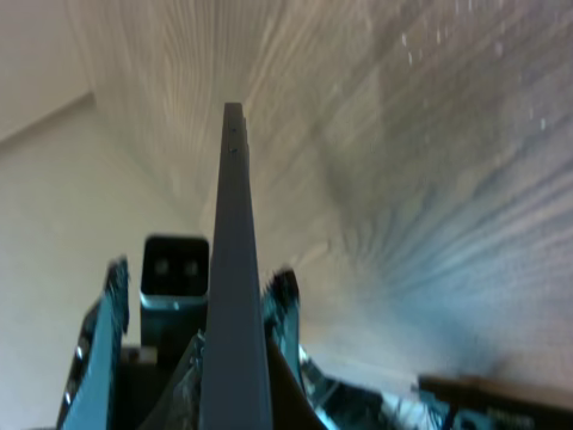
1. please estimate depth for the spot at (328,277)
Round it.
50 centimeters
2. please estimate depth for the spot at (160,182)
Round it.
85 centimeters
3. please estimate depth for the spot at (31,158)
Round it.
81 centimeters
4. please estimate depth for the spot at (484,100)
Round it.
21 centimeters
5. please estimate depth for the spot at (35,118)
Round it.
75 centimeters
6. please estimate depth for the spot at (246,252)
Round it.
8 centimeters
